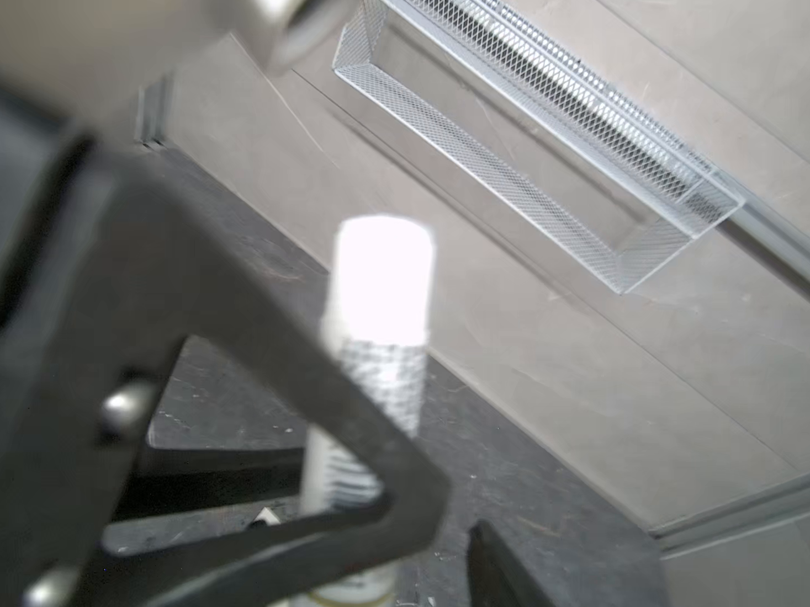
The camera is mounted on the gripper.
> What distance is the white glue-stick tube from the robot's fingertips in inches? A rough figure will do. Reply in plain English.
The Euclidean distance from the gripper fingertips to the white glue-stick tube is 2 inches.
